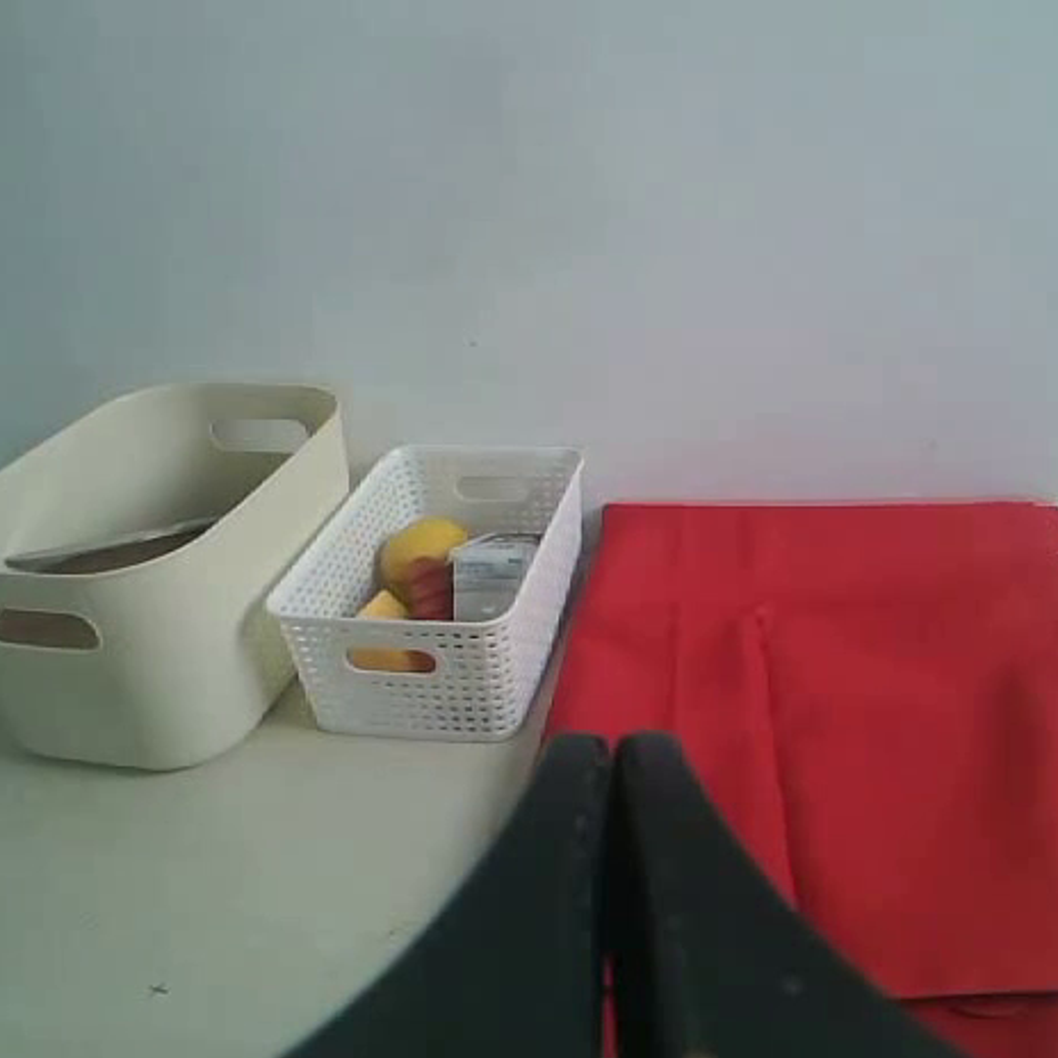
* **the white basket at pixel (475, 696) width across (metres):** 0.174
